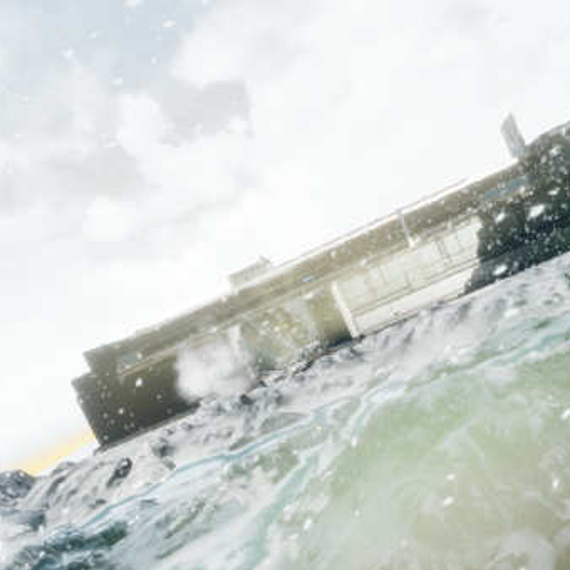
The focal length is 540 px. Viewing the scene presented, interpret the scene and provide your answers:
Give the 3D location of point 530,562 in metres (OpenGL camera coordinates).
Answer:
(2.77, -3.15, -5.48)

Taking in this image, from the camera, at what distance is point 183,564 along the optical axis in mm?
10864

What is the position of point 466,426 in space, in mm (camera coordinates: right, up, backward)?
(2740, -2139, -7599)

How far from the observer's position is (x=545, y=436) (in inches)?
259

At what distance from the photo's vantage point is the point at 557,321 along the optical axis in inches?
596

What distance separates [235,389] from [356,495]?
1689 centimetres

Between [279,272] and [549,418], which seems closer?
[549,418]

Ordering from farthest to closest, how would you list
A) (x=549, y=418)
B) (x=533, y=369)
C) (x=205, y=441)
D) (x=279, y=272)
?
(x=279, y=272)
(x=205, y=441)
(x=533, y=369)
(x=549, y=418)

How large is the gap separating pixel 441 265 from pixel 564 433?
17.0m

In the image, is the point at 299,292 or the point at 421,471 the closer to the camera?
the point at 421,471

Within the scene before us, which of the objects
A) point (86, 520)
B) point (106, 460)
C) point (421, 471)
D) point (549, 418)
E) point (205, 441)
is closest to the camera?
point (549, 418)

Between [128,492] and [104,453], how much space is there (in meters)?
7.30

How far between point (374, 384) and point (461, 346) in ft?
10.6

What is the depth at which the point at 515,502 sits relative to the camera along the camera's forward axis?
623 cm

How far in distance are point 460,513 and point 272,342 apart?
2772 cm

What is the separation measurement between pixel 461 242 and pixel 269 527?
16.1 m

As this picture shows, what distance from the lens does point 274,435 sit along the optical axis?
18.2 m

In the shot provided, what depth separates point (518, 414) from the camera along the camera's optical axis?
7.13 meters

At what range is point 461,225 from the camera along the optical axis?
22685mm

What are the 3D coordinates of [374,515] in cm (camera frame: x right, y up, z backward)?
(138, -355, -782)

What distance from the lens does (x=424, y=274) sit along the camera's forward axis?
76.2 feet

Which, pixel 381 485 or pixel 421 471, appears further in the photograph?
pixel 381 485

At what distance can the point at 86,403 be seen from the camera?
2784 centimetres
